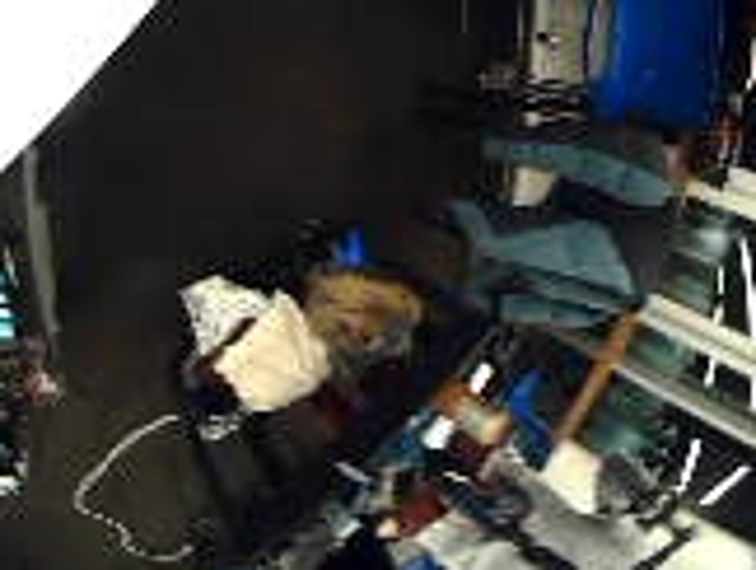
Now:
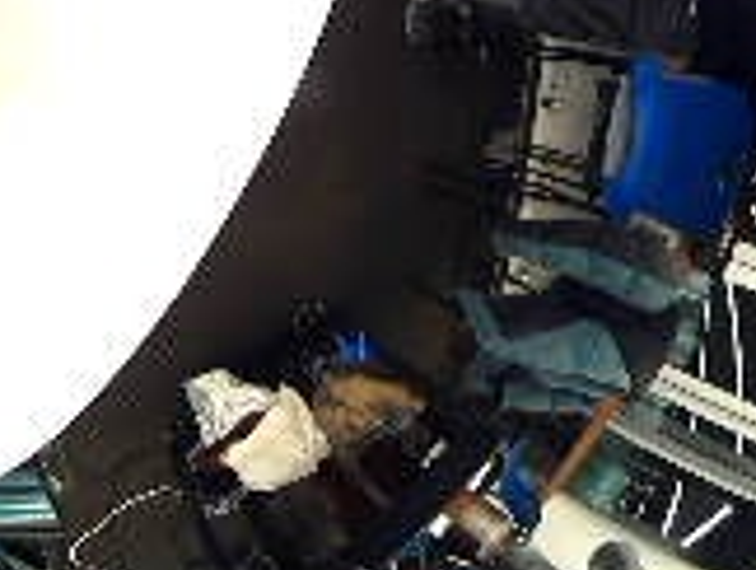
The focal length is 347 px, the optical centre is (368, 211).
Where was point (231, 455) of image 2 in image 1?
[225, 362]
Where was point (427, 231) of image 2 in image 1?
[424, 156]
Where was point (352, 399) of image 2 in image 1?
[344, 296]
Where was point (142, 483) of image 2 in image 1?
[142, 414]
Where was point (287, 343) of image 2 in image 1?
[284, 254]
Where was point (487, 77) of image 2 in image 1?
[479, 6]
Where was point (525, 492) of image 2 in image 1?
[533, 429]
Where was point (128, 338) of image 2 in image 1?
[97, 55]
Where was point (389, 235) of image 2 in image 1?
[385, 156]
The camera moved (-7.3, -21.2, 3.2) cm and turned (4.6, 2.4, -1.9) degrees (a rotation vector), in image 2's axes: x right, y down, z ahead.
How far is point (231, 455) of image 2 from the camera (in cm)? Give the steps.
Match in image 1: (225, 362)
Lens distortion: too large to triangulate
Depth by eye ~ 83.8 cm
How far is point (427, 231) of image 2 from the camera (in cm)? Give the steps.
Match in image 1: (424, 156)
Lens distortion: small
Without the rotation = (424, 156) rotated by (-4.6, -2.4, 1.9) degrees = (410, 186)
Shift in y = 186 - 231 = -45 px
Pixels from centre = 186 - 211 = -25 px
Depth = (focal length * move down - pixels from centre * move ahead) / shift = (347 * (-21.2) - (-25) * 3.2) / (-45) = (-7356.4 - (-80)) / (-45) = -7276.4 / (-45) = 161.7 cm
